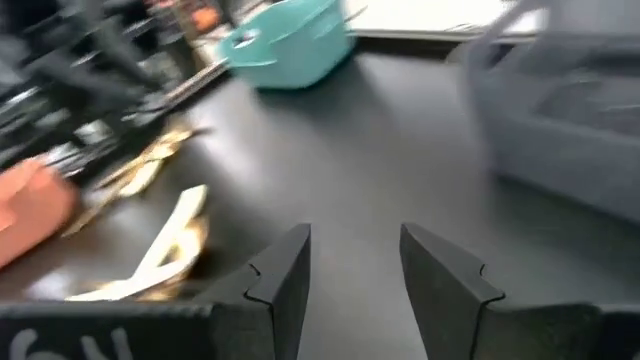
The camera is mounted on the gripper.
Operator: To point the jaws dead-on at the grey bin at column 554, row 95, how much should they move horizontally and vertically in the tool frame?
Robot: 16.7 centimeters to the right and 3.1 centimeters up
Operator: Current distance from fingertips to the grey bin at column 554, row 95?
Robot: around 23.5 centimeters
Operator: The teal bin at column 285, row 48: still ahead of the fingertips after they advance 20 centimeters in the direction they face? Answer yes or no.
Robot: yes
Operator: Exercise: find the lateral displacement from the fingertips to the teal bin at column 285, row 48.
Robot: 6.2 centimeters to the left
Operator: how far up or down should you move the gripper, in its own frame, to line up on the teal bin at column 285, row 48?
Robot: 7.0 centimeters up
